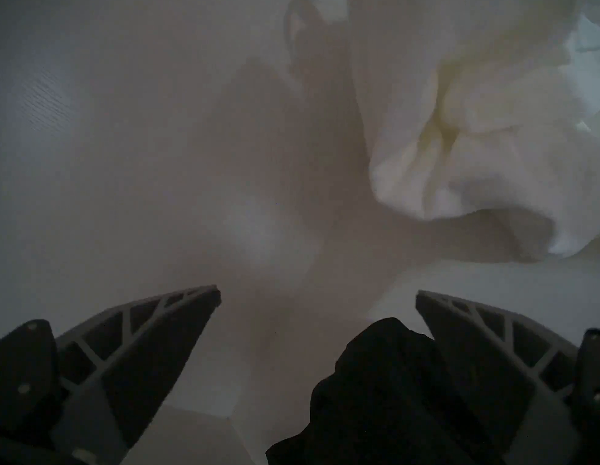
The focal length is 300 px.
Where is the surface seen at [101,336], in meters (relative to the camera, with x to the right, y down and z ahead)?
(-0.052, 0.028, 0.074)

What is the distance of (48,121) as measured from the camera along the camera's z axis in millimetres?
283

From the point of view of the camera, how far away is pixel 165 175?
1.177 ft

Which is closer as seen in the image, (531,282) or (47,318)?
(531,282)

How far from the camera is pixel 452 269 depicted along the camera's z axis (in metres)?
0.31

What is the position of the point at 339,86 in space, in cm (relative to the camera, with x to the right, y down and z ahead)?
(6.5, -24.6, 47.3)

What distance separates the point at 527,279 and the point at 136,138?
1.450 ft

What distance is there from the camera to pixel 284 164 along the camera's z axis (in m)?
0.44

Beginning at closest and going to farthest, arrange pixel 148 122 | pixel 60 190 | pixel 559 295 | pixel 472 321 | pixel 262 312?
1. pixel 472 321
2. pixel 559 295
3. pixel 60 190
4. pixel 148 122
5. pixel 262 312

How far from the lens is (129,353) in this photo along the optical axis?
7.0 centimetres

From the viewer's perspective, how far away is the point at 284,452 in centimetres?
32.1

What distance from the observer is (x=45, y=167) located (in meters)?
0.29

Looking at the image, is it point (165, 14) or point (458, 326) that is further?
point (165, 14)

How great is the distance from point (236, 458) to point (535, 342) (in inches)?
16.75

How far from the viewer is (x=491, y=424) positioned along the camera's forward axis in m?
0.07

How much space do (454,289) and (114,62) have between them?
45.9 centimetres

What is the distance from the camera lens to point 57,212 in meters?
0.30

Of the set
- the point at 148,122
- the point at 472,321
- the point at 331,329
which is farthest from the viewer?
the point at 331,329

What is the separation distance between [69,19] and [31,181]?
0.19m

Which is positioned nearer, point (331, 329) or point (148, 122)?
point (148, 122)

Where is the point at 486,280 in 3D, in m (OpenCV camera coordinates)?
(0.185, 0.050, 0.277)

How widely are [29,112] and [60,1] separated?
137mm

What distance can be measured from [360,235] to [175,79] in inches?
13.00
